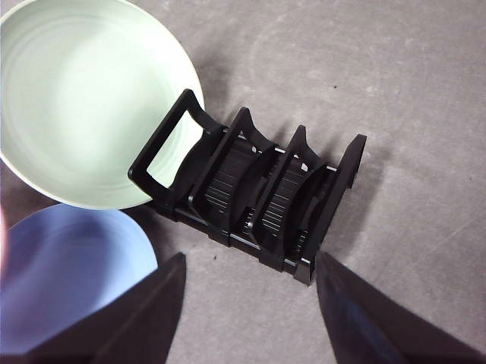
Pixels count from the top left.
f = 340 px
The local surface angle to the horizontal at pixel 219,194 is 19°.
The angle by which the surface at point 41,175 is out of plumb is 26°.
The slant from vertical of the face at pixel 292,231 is 35°.
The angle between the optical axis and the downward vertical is 28°.
